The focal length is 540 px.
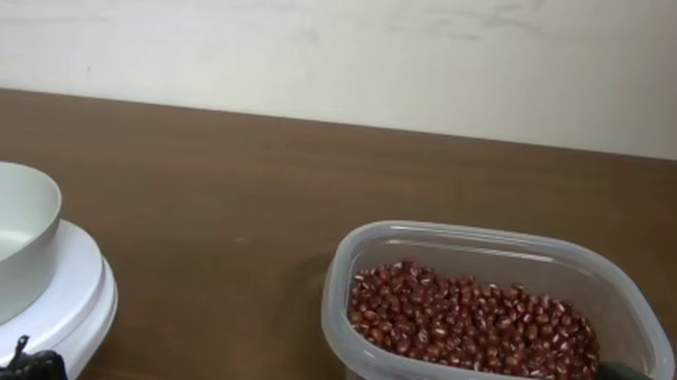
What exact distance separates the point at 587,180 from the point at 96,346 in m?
0.479

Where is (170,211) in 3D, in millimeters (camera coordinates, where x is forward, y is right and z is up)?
(442, -139, -18)

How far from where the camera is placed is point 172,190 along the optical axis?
1.544 feet

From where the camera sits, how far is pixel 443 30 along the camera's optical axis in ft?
1.862

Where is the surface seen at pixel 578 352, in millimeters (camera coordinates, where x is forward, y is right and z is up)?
(286, 128, -87)

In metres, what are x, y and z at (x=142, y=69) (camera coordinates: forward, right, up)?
(0.617, -0.228, 0.140)

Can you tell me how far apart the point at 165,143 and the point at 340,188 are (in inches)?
7.52

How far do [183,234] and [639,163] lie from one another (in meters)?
0.499

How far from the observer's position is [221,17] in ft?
1.907

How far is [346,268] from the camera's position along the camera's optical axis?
0.922 ft

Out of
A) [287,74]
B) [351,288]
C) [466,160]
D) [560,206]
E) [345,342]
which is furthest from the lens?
[287,74]

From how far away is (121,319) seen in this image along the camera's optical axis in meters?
0.330

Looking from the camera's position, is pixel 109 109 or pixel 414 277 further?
pixel 109 109

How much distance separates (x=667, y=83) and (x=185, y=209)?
515mm

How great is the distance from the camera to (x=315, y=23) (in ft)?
1.887

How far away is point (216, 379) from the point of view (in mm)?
298

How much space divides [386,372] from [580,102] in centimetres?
47.6

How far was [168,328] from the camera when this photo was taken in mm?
329

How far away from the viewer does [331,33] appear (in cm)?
57.9

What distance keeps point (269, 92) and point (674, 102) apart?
44.8 centimetres

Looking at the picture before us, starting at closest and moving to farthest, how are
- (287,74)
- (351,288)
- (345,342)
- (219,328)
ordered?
(345,342)
(351,288)
(219,328)
(287,74)

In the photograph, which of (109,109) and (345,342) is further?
(109,109)

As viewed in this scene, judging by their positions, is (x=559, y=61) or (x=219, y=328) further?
(x=559, y=61)
